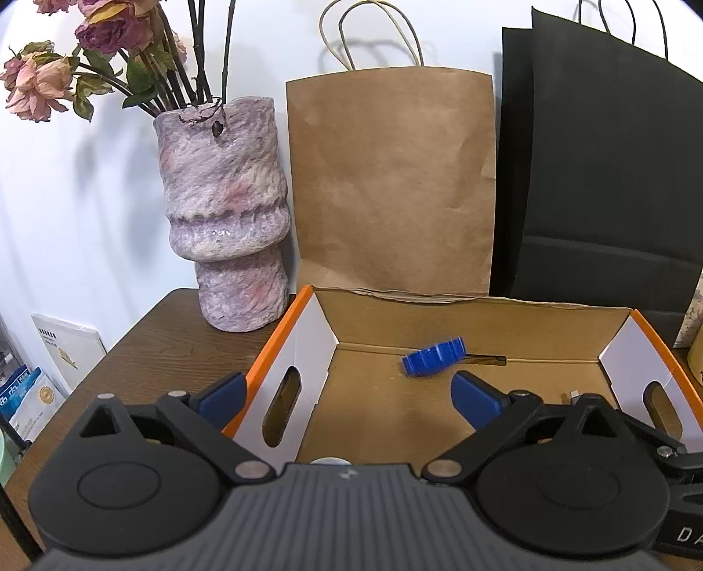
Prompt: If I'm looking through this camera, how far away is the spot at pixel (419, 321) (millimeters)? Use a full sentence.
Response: The spot at pixel (419, 321) has a depth from the camera of 291 mm.

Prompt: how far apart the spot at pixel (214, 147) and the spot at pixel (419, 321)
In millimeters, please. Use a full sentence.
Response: The direct distance between the spot at pixel (214, 147) and the spot at pixel (419, 321) works out to 237 mm.

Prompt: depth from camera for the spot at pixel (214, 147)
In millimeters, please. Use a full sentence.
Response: The camera sees the spot at pixel (214, 147) at a depth of 241 mm.

